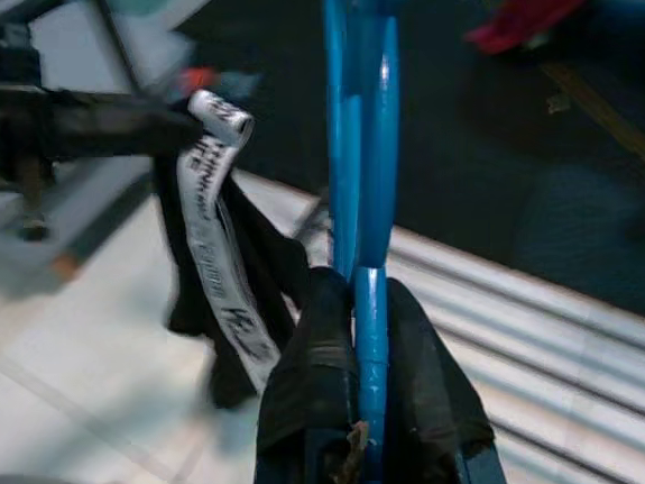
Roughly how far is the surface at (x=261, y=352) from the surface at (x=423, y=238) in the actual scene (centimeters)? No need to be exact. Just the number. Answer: 56
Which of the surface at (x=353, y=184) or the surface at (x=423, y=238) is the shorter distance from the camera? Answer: surface at (x=353, y=184)
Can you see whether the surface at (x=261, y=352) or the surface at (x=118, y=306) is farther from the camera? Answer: surface at (x=118, y=306)
